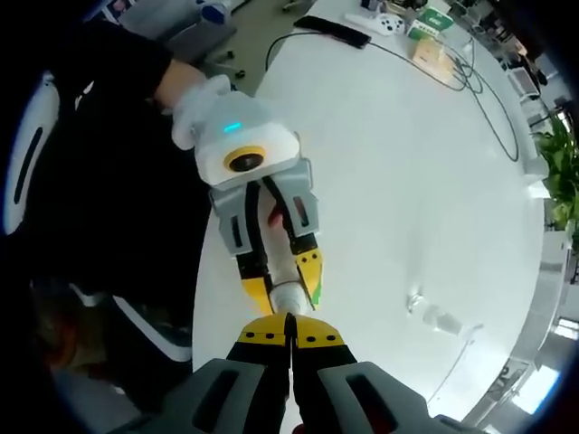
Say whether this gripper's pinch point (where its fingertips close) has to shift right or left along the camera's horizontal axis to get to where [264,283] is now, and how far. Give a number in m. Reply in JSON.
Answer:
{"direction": "left", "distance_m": 0.039}

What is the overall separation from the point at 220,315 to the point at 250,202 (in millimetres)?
169

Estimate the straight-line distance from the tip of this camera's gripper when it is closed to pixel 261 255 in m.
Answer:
0.064

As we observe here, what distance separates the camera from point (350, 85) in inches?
9.81

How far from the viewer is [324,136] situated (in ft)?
0.798

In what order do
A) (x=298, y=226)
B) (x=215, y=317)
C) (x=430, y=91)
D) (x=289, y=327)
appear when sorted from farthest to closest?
(x=430, y=91), (x=215, y=317), (x=298, y=226), (x=289, y=327)

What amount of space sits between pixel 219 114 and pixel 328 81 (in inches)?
9.66

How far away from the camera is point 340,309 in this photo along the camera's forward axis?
0.238 metres

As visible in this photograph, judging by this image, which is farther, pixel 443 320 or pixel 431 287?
pixel 431 287

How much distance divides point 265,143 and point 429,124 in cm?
32.9

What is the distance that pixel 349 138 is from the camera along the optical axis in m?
0.245

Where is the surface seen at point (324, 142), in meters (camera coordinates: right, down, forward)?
(0.036, -0.110, 0.243)

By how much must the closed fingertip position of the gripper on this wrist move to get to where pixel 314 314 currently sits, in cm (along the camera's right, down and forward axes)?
(1.1, 6.6, 10.9)

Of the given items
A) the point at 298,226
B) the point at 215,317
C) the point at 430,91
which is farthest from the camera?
the point at 430,91

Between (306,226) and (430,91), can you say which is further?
(430,91)

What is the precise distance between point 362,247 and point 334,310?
0.094m

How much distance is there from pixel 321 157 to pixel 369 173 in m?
0.070

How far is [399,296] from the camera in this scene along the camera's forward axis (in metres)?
0.244

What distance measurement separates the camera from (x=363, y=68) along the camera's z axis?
253mm

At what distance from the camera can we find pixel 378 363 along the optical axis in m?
0.239

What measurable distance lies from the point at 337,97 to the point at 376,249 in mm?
235

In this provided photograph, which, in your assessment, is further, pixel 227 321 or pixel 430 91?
pixel 430 91

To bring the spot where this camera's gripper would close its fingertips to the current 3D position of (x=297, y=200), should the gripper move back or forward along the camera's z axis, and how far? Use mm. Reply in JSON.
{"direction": "forward", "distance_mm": 31}

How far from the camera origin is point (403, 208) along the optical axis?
24.7 centimetres

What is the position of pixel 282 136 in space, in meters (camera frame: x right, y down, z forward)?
(-0.009, -0.053, 0.110)

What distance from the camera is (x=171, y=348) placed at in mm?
266

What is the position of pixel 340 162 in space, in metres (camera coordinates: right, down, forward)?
(0.057, -0.082, 0.243)
